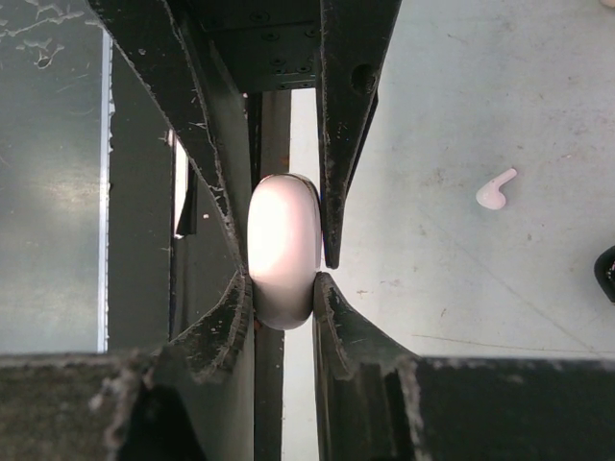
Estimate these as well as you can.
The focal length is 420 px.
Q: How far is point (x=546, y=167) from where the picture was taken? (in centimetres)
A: That's 28.1cm.
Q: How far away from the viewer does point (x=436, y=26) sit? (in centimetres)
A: Estimated at 29.2cm.
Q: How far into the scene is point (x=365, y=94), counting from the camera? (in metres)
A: About 0.121m from the camera.
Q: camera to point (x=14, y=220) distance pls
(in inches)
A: Estimated at 14.0in.
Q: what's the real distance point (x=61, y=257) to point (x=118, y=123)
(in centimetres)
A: Roughly 12.7cm.
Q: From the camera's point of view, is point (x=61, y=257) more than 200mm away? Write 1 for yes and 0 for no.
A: 1
